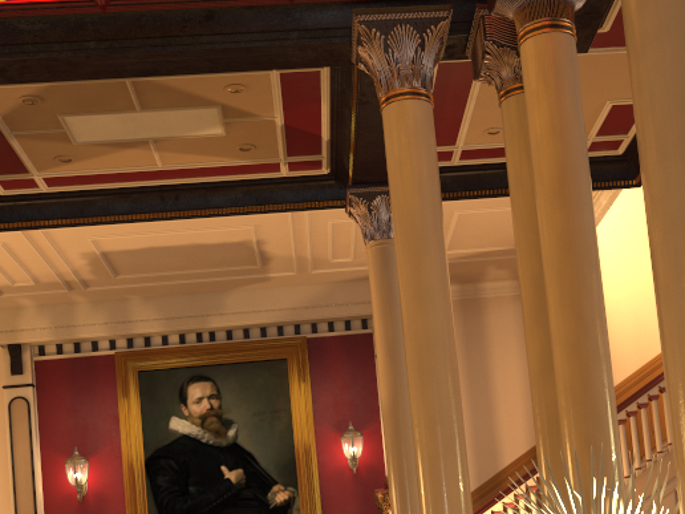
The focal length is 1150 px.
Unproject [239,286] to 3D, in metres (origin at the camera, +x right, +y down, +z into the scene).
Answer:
(-1.34, 0.41, 15.59)

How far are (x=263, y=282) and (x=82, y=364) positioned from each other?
2.66 m

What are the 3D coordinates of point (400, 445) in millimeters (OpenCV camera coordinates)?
(542, 1728, 10636)

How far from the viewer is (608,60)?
9848 millimetres

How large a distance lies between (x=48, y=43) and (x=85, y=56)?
25 cm

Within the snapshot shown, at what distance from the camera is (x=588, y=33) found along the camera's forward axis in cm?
871

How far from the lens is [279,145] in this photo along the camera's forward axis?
11.0 metres

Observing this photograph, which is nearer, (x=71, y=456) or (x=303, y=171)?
(x=303, y=171)

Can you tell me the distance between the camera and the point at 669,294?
81.4 inches

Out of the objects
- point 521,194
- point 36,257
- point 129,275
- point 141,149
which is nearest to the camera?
point 521,194

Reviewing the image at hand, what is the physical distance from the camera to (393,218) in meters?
8.04

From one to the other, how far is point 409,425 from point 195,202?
3074mm

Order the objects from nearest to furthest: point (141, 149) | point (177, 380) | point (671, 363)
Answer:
point (671, 363)
point (141, 149)
point (177, 380)

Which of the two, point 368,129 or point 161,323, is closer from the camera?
point 368,129

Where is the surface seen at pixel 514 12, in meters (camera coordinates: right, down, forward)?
(1.06, -1.50, 7.60)

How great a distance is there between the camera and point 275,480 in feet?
50.4

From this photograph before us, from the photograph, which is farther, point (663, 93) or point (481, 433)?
point (481, 433)

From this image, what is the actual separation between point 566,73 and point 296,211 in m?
6.06

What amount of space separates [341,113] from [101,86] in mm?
1958

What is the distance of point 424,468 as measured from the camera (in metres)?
7.47

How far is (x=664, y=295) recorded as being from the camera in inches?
82.3

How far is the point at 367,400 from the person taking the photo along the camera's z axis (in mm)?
15731

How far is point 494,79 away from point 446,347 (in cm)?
196
